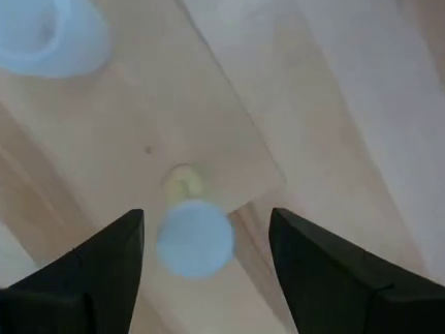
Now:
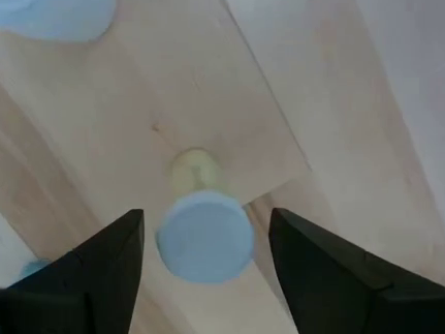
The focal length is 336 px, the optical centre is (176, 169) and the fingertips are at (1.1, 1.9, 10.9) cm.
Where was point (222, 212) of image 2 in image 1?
[208, 215]
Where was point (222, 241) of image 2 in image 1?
[208, 239]
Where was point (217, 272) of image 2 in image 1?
[204, 265]
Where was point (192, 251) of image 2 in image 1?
[183, 249]
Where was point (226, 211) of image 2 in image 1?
[211, 214]
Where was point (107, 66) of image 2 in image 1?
[105, 97]
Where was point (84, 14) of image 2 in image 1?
[88, 57]
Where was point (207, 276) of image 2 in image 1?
[195, 269]
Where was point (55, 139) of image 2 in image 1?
[59, 161]
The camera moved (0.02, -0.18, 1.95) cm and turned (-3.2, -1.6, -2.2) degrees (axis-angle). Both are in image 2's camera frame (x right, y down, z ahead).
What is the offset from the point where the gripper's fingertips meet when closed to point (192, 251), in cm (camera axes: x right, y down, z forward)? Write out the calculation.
Same point in image 1: (183, 249)
Lens distortion: small
Without the rotation = (183, 249) rotated by (3.2, 1.6, 2.2) degrees = (190, 230)
Disparity in y = 230 - 251 = -21 px
Pixels from centre = 230 - 169 = 61 px
Depth = (focal length × move down - pixels from centre × move ahead) / disparity = (336 × (-0.18) - 61 × 1.95) / (-21) = (-60.48 - 118.95) / (-21) = -179.43 / (-21) = 8.5 cm
Right of the camera = (x - centre x) × depth / focal length = (192 - 176) × 8.5 / 336 = 0.4 cm
Down from the camera = (y - centre y) × depth / focal length = (251 - 169) × 8.5 / 336 = 2.1 cm
Offset = (right, down, depth) - fingertips = (0.4, 2.1, 8.5) - (1.1, 1.9, 10.9) = (-0.7, 0.2, -2.4) cm
Between the fingers? yes
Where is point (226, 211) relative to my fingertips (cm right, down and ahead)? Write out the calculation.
Same point in image 1: (211, 214)
Lens distortion: small, but the parallax is too slight for a reliable depth
Estimated depth ≈ 9.0 cm
Right of the camera = (x - centre x) × depth / focal length = (226 - 176) × 9.0 / 336 = 1.3 cm
Down from the camera = (y - centre y) × depth / focal length = (211 - 169) × 9.0 / 336 = 1.1 cm
Offset = (right, down, depth) - fingertips = (1.3, 1.1, 9.0) - (1.1, 1.9, 10.9) = (0.2, -0.8, -1.9) cm
Between the fingers? maybe
